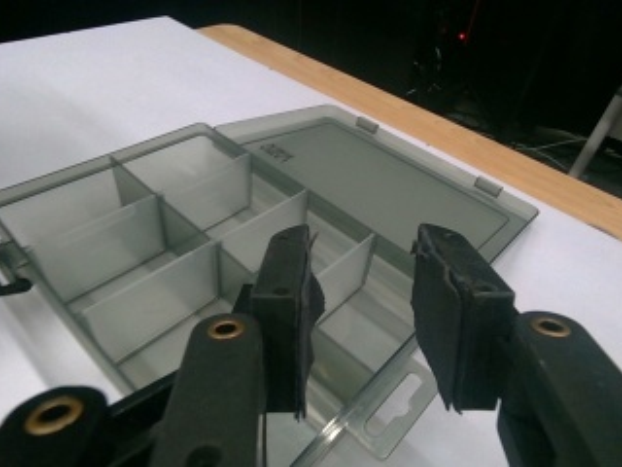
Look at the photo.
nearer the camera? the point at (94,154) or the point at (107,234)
the point at (107,234)
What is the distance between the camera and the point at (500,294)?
approximately 6.8 cm
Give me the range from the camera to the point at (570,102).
approximately 170.5 cm
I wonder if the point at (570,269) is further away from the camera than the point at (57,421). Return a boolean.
true
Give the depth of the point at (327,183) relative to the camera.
approximately 29.8 cm
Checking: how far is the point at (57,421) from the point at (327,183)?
approximately 25.3 cm
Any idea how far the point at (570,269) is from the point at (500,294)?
approximately 24.2 cm
